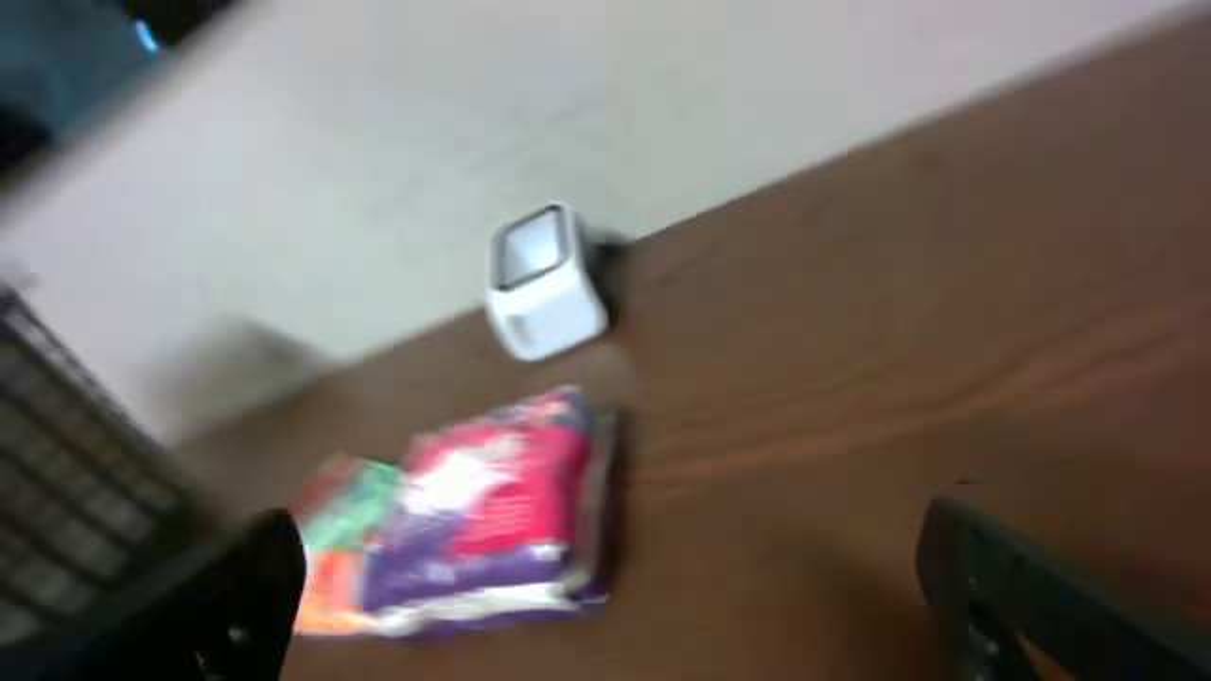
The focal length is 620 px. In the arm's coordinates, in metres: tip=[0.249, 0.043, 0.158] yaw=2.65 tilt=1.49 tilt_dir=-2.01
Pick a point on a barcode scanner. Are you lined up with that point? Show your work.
Barcode scanner: at (545, 284)
Where the gripper would land if lowered straight down: below the image
Gap right in the image: about -0.109 m
Gap up in the image: about 0.379 m
Image right, in the arm's axes = (cos(yaw), sin(yaw)) = (cos(2.65), sin(2.65)) = (-0.882, 0.472)
Image up, in the arm's axes = (-sin(yaw), cos(yaw)) = (-0.472, -0.882)
Move = gap right * image right + gap up * image up = -0.109 * (-0.882, 0.472) + 0.379 * (-0.472, -0.882) = (-0.083, -0.386) m
New position = tip + move = (0.249, 0.043) + (-0.083, -0.386) = (0.166, -0.343) m
Length of the move = sqrt((-0.083)^2 + (-0.386)^2) = 0.395 m
Lined up (within 0.02 m)? 0.395 >= 0.02, so no
